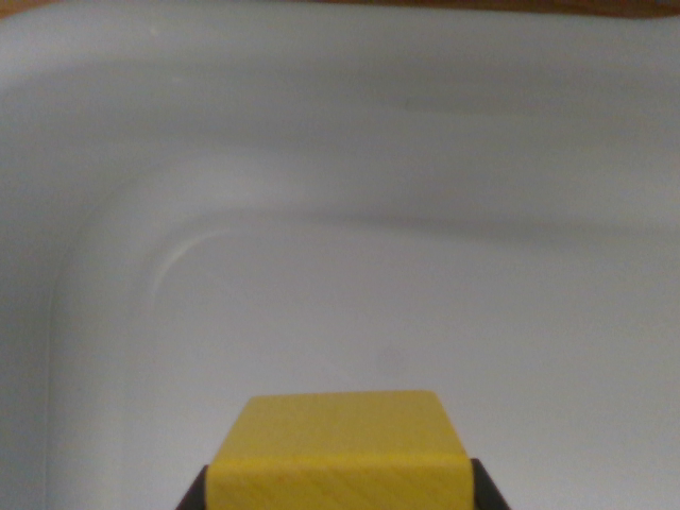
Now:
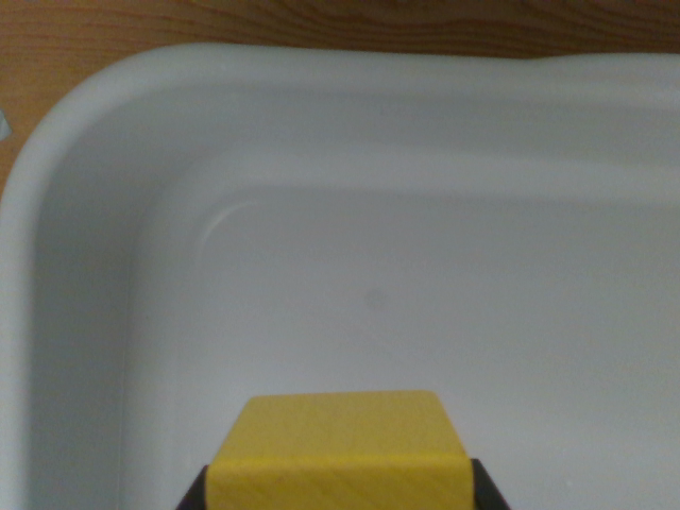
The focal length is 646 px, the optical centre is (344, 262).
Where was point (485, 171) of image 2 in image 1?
[545, 187]
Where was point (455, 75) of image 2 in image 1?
[537, 40]
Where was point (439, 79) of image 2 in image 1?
[511, 46]
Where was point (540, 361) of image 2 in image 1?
[622, 449]
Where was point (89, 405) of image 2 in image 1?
out of view
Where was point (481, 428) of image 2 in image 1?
out of view
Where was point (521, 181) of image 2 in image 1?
[596, 200]
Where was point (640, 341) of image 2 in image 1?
out of view
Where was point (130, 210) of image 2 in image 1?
[47, 245]
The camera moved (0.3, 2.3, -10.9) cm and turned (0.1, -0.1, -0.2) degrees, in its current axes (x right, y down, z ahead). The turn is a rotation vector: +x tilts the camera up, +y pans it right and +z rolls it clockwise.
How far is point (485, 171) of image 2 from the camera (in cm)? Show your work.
Match in image 1: (545, 187)
Lens distortion: small
Corrected for the turn = (545, 187) rotated by (-0.1, 0.1, 0.2) degrees = (546, 189)
Shift in x = 546 - 485 = 61 px
Pixels from centre = 546 - 344 = 202 px
Depth = (focal length * move right - pixels from centre * move ahead) / shift = (646 * 0.3 - 202 * (-10.9)) / 61 = (193.8 - (-2201.8)) / 61 = 2395.6 / 61 = 39.3 cm
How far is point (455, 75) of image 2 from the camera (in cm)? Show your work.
Match in image 1: (537, 40)
Lens distortion: small
Corrected for the turn = (537, 40) rotated by (-0.1, 0.1, 0.2) degrees = (539, 42)
Shift in x = 539 - 455 = 84 px
Pixels from centre = 539 - 344 = 195 px
Depth = (focal length * move right - pixels from centre * move ahead) / shift = (646 * 0.3 - 195 * (-10.9)) / 84 = (193.8 - (-2125.5)) / 84 = 2319.3 / 84 = 27.6 cm
